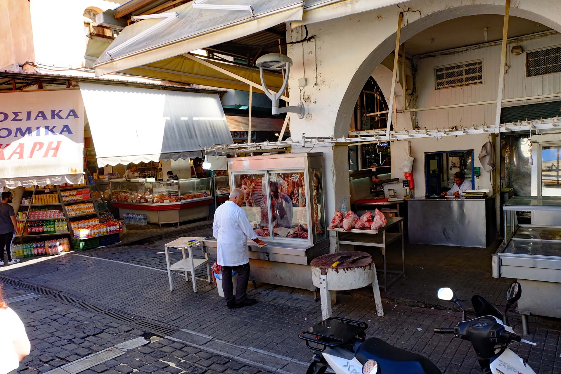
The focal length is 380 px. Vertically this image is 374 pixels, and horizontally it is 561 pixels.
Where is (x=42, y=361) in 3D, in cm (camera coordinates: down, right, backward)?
(217, -295, -473)

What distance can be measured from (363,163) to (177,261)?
789 cm

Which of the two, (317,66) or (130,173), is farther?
(130,173)

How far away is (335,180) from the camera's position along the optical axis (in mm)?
6480

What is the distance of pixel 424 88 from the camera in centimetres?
1005

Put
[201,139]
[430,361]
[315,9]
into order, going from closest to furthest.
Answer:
1. [430,361]
2. [315,9]
3. [201,139]

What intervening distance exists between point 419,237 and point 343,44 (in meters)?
5.09

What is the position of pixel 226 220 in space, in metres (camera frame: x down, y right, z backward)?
(0.52, -0.84, -5.95)

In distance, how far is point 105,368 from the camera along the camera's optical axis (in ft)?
14.6

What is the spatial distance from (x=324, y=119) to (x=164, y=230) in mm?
8155

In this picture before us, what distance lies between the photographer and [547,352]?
13.1 feet

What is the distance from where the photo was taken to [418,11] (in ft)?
17.7

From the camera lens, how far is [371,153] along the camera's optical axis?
1435 cm

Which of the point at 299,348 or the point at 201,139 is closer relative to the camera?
the point at 299,348

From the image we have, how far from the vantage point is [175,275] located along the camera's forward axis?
7.91 metres

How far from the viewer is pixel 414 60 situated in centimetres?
1004

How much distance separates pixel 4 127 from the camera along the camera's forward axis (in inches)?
359

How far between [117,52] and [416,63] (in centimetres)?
743

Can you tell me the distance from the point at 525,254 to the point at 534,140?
177 inches

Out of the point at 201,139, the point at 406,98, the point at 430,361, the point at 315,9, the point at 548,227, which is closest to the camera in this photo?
the point at 430,361

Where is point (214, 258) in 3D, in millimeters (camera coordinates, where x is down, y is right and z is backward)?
(1602, -1477, -8531)

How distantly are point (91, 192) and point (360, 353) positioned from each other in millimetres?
10542

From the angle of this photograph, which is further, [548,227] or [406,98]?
[406,98]
